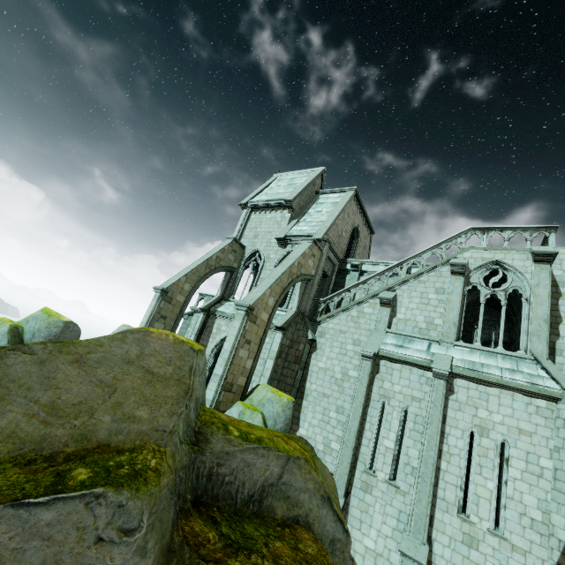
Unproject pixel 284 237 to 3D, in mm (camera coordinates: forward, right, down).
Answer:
(20609, 161, -3252)

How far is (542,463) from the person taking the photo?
9875mm

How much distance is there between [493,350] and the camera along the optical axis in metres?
12.3

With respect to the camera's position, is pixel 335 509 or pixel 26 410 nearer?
pixel 26 410

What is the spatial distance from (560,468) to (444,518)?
14.1 feet

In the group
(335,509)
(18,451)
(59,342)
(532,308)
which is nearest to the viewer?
(18,451)

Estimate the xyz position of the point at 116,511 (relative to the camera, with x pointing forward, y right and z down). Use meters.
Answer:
(3.33, -1.96, 2.70)

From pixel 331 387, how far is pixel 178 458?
1198 cm

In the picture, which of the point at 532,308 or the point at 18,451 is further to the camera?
the point at 532,308

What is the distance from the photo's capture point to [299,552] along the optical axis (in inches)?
188

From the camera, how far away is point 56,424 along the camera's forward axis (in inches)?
162

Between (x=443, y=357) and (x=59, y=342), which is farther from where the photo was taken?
(x=443, y=357)

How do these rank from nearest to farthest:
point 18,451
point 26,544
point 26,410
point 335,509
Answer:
point 26,544
point 18,451
point 26,410
point 335,509

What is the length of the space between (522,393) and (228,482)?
1164cm

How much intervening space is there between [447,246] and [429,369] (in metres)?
7.02

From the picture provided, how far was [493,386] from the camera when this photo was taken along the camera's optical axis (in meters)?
11.4

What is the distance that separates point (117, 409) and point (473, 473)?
12618mm

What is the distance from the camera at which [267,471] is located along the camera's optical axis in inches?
227

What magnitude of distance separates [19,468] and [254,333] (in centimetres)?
1052

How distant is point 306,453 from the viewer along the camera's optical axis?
6914 millimetres

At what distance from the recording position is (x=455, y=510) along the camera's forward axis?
1041 centimetres

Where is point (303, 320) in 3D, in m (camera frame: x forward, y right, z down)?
(17.28, 1.27, 2.35)

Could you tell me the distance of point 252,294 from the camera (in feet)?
46.8
